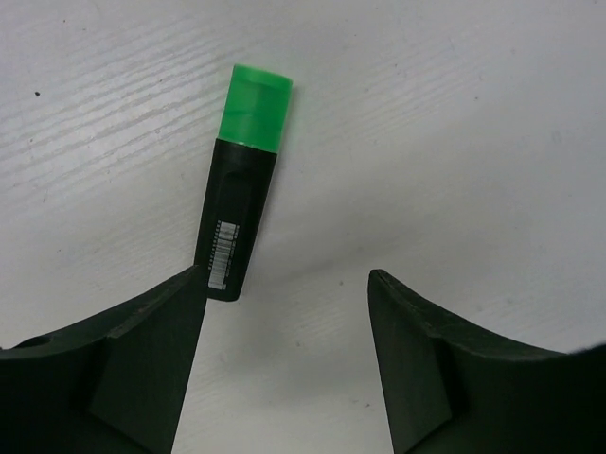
Query: Can you confirm the jaws are lined up with the green-capped highlighter at (247, 146) to within 48 mm?
Result: Yes
Query: Determine if the end effector, advanced 33 mm along its pointing direction, would still be short of the green-capped highlighter at (247, 146).
Result: Yes
